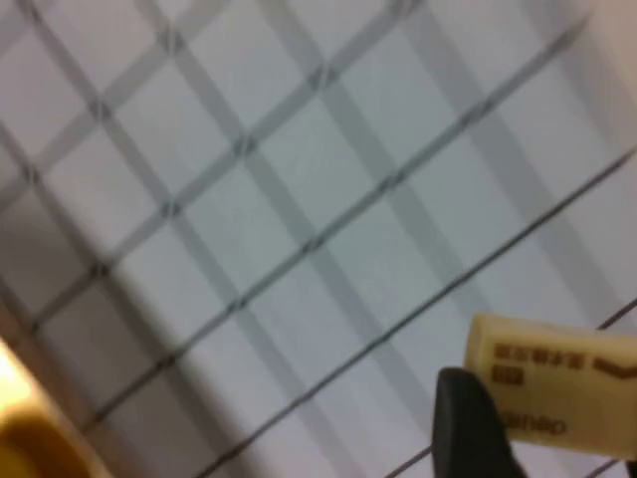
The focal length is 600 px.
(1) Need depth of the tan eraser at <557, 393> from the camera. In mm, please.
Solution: 116
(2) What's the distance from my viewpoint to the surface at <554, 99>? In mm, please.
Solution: 268
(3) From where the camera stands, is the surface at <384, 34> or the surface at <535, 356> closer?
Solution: surface at <535, 356>
